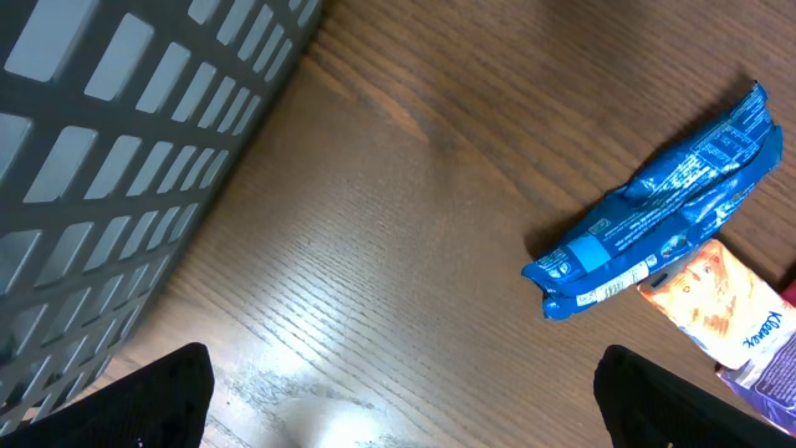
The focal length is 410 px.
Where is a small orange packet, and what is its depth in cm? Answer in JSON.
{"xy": [714, 299], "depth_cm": 25.1}
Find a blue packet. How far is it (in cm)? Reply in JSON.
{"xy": [658, 213], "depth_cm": 25.5}
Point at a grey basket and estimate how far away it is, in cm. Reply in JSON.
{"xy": [112, 162], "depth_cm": 14.3}
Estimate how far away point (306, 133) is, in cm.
28.3
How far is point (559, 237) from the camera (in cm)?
28.2
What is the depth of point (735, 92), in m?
0.270
